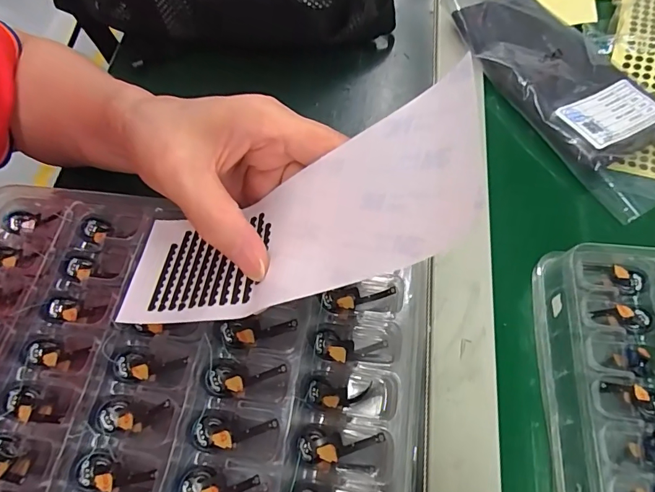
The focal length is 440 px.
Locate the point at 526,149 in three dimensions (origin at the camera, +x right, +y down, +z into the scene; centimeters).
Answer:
(17.0, -8.3, 37.5)

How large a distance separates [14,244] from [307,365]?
0.191 meters

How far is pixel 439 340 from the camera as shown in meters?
0.281

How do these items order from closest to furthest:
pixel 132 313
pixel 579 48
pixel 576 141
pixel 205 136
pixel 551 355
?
pixel 205 136, pixel 132 313, pixel 551 355, pixel 576 141, pixel 579 48

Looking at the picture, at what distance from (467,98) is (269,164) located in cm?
9.9

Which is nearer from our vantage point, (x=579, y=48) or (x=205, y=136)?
(x=205, y=136)

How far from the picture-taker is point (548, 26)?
1.266 ft

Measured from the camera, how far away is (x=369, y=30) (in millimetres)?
379

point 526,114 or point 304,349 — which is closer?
point 304,349

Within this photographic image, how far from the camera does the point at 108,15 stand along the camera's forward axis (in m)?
0.416

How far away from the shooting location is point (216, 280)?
20.2 centimetres

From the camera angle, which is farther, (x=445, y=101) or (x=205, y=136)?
(x=205, y=136)

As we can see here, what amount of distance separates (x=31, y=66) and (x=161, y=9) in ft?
0.395

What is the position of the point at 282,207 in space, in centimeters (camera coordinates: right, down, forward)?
(-2.0, -1.7, 20.0)

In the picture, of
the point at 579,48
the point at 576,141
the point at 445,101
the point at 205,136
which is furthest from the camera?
the point at 579,48

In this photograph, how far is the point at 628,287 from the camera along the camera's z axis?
0.271 metres

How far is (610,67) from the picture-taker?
0.363 metres

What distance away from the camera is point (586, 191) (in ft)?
1.126

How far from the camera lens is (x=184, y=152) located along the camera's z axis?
18.8 cm

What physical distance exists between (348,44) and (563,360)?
0.989 ft

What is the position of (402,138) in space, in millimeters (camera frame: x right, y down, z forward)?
(25, -36, 149)

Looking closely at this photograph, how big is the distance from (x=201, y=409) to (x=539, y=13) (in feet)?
1.379

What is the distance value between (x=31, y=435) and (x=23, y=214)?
133mm
